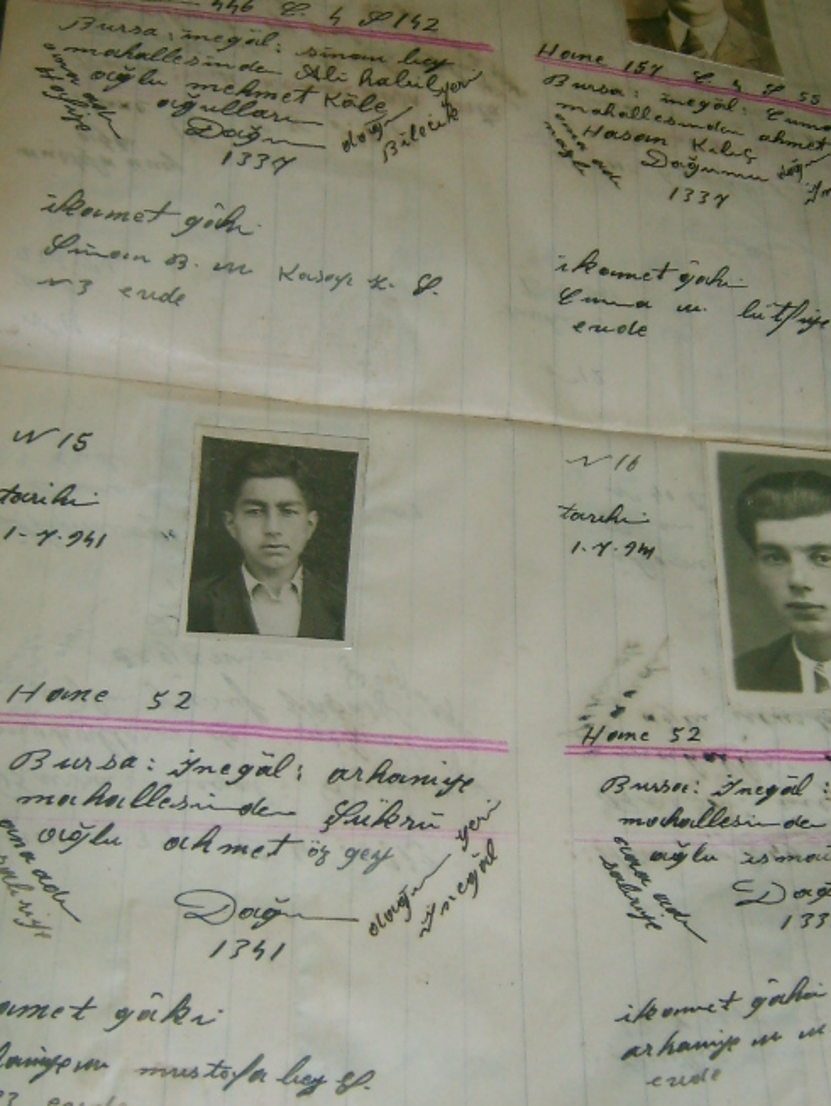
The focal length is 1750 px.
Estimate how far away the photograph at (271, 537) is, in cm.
31.0
